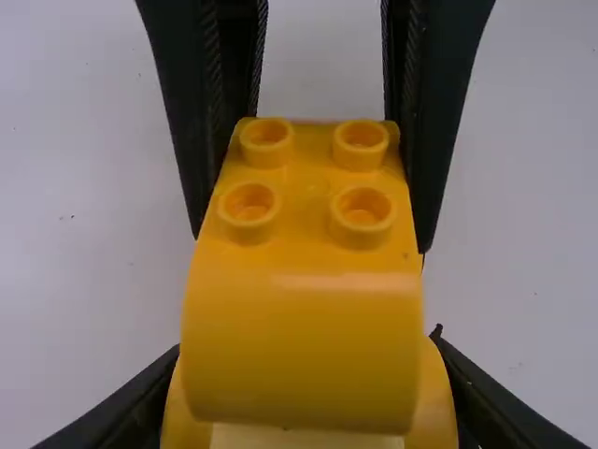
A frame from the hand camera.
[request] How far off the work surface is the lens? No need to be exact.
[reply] The camera is at 11 cm.
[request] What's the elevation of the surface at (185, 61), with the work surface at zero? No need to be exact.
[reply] Its height is 8 cm.
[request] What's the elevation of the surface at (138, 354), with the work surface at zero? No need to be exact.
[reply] Its height is 0 cm.
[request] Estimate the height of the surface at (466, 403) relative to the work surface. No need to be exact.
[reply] Its height is 3 cm.
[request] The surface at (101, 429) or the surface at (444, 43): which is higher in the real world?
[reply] The surface at (444, 43) is higher.
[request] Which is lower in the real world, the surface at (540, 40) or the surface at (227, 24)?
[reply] The surface at (540, 40) is lower.
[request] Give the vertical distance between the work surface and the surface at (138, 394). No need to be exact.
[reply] It's 4 cm up.
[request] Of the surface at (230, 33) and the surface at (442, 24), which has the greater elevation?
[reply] The surface at (442, 24) is higher.
